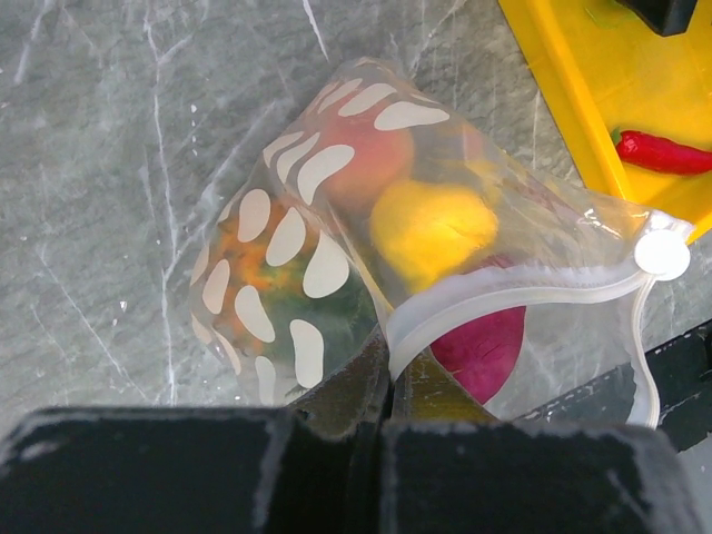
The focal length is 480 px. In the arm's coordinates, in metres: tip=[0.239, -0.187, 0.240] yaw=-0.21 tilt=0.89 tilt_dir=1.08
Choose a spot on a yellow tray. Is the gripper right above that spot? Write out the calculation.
Yellow tray: at (692, 86)
Spot straight below the gripper: (318, 279)
Offset right in the picture ≈ 0.343 m
Offset up in the picture ≈ 0.180 m
Picture right, in the arm's axes = (cos(yaw), sin(yaw)) = (cos(-0.21), sin(-0.21)) = (0.978, -0.208)
Picture up, in the arm's axes = (-sin(yaw), cos(yaw)) = (0.208, 0.978)
Move = offset right * picture right + offset up * picture up = 0.343 * (0.978, -0.208) + 0.180 * (0.208, 0.978) = (0.373, 0.105) m
Goal = tip + move = (0.239, -0.187) + (0.373, 0.105) = (0.612, -0.082) m
Length of the move = sqrt(0.373^2 + 0.105^2) = 0.387 m
Lined up (within 0.02 m)? 0.387 >= 0.02, so no
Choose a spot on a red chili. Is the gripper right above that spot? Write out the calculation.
Red chili: at (646, 150)
Spot straight below the gripper: (318, 279)
Offset right in the picture ≈ 0.275 m
Offset up in the picture ≈ 0.112 m
Picture right, in the arm's axes = (cos(yaw), sin(yaw)) = (cos(-0.21), sin(-0.21)) = (0.978, -0.208)
Picture up, in the arm's axes = (-sin(yaw), cos(yaw)) = (0.208, 0.978)
Move = offset right * picture right + offset up * picture up = 0.275 * (0.978, -0.208) + 0.112 * (0.208, 0.978) = (0.292, 0.052) m
Goal = tip + move = (0.239, -0.187) + (0.292, 0.052) = (0.531, -0.135) m
Length of the move = sqrt(0.292^2 + 0.052^2) = 0.297 m
Lined up (within 0.02 m)? 0.297 >= 0.02, so no
